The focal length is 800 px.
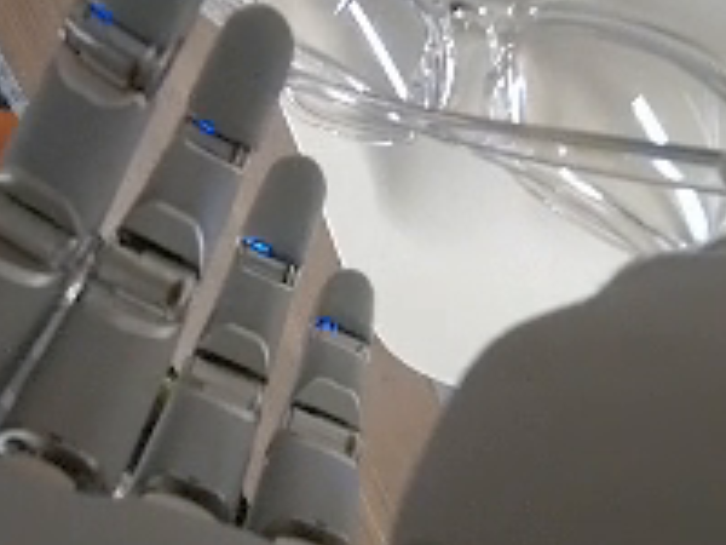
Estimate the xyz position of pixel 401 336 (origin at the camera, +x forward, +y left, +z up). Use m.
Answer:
(0.240, -0.010, -0.018)

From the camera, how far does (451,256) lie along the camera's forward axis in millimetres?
210

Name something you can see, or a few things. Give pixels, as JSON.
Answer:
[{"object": "clear glasses", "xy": [513, 89]}]

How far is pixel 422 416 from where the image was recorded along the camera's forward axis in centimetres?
31.1

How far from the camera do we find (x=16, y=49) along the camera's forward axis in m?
0.40

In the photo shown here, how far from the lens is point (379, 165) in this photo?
21.3cm

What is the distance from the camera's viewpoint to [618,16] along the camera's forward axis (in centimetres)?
15.0

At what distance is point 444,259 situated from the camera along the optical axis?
214mm

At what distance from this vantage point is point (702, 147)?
0.15 meters

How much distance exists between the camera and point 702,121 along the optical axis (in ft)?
0.48
